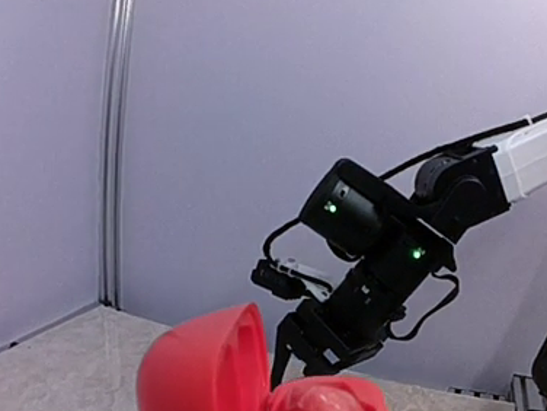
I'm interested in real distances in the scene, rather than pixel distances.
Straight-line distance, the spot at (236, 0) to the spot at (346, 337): 57.9 cm.
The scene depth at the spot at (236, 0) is 78.9 cm.
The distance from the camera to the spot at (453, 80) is 68.4 cm.
